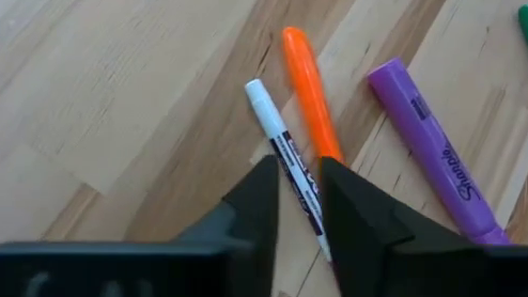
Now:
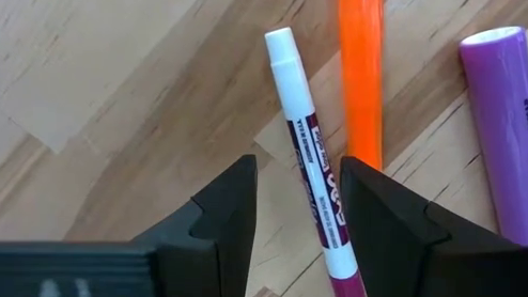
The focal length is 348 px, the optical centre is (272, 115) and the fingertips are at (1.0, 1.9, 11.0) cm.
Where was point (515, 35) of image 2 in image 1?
[395, 60]
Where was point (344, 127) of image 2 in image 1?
[311, 141]
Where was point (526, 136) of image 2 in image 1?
[424, 125]
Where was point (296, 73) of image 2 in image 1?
[269, 105]
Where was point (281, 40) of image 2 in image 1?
[255, 86]
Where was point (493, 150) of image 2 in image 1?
[415, 142]
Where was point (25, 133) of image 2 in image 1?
[81, 183]
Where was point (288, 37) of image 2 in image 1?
[259, 84]
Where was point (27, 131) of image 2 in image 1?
[82, 182]
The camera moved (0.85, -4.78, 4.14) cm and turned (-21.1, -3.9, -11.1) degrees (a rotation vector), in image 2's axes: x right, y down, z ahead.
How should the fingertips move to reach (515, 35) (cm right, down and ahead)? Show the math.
Same point in image 1: (395, 60)
Lens distortion: small
With the camera's turn undone = (395, 60) rotated by (21.1, 3.9, 11.1) degrees = (464, -56)
Disparity in y = -56 - 35 = -91 px
Pixels from centre = -56 - 115 = -171 px
Depth = (focal length · move down - pixels from centre · move ahead) / disparity = (348 · (-4.78) - (-171) · 4.14) / (-91) = (-1663.44 - (-707.94)) / (-91) = -955.5 / (-91) = 10.5 cm
Right of the camera = (x - centre x) · depth / focal length = (515 - 272) · 10.5 / 348 = 7.3 cm
Down from the camera = (y - centre y) · depth / focal length = (35 - 115) · 10.5 / 348 = -2.4 cm
From the fingertips = (right, down, depth) - fingertips = (7.3, -2.4, 10.5) - (1.0, 1.9, 11.0) = (6.3, -4.3, -0.5) cm
If I closed now, would that point be between the fingertips? no
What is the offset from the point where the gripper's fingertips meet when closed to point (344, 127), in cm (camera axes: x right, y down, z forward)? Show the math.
Same point in image 1: (311, 141)
Lens distortion: small
With the camera's turn undone = (311, 141) rotated by (21.1, 3.9, 11.1) degrees = (344, 20)
Disparity in y = 20 - 127 = -107 px
Pixels from centre = 20 - 115 = -95 px
Depth = (focal length · move down - pixels from centre · move ahead) / disparity = (348 · (-4.78) - (-95) · 4.14) / (-107) = (-1663.44 - (-393.3)) / (-107) = -1270.14 / (-107) = 11.9 cm
Right of the camera = (x - centre x) · depth / focal length = (344 - 272) · 11.9 / 348 = 2.5 cm
Down from the camera = (y - centre y) · depth / focal length = (127 - 115) · 11.9 / 348 = 0.4 cm
From the fingertips = (right, down, depth) - fingertips = (2.5, 0.4, 11.9) - (1.0, 1.9, 11.0) = (1.5, -1.5, 0.9) cm
If I closed now, would that point be between the fingertips? maybe
